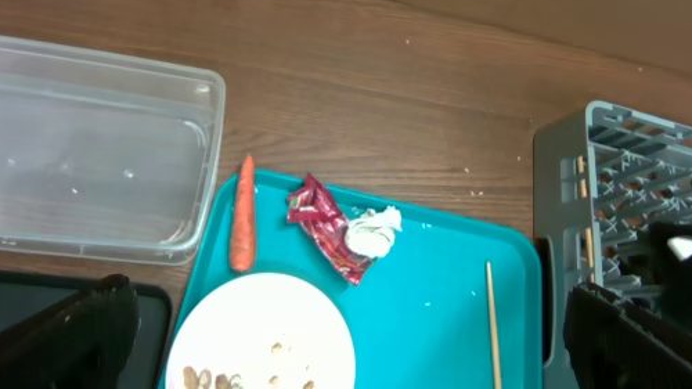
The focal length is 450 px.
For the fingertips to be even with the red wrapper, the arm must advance 0.35 m.
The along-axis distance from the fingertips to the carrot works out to 0.31 m.
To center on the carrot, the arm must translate left.
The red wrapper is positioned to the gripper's left.
